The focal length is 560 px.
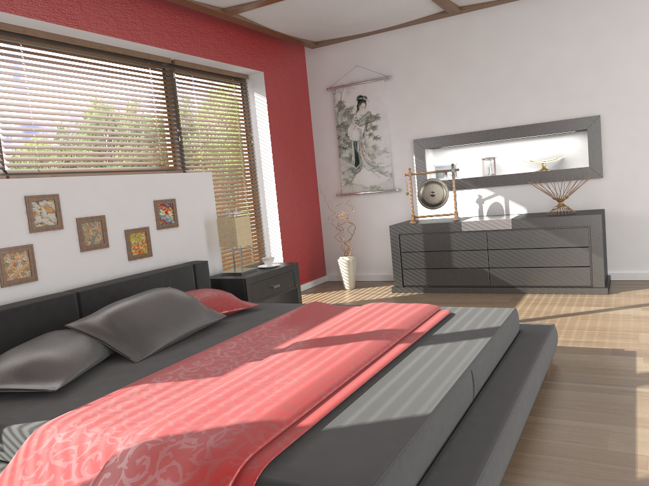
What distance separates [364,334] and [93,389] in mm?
1099

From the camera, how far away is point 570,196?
4.77m

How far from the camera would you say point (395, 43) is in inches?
210

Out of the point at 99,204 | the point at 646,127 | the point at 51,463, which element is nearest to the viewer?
the point at 51,463

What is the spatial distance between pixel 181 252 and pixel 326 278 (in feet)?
7.46

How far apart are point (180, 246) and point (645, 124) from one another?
3713 mm

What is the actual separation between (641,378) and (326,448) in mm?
1794

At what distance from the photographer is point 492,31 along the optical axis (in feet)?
16.1

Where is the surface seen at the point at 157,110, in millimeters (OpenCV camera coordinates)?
(-1278, -1016, 4302)

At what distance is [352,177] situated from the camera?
5712mm

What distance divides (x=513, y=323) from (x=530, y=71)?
2912 millimetres

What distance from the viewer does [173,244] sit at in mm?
3935

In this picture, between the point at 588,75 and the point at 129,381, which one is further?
the point at 588,75

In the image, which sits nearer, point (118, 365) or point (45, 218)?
point (118, 365)

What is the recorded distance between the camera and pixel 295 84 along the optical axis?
18.4ft

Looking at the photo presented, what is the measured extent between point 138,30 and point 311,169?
2.39m

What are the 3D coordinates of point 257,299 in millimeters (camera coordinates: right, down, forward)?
(-480, 407, 4037)

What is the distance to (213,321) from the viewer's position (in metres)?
3.00

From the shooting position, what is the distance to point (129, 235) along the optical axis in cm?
358

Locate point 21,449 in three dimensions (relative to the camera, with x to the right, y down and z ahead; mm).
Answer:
(-936, 639, 1735)

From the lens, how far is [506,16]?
4.83m

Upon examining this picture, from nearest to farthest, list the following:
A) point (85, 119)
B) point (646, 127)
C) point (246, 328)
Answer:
point (246, 328) < point (85, 119) < point (646, 127)

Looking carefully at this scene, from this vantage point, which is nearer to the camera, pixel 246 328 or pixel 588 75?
pixel 246 328
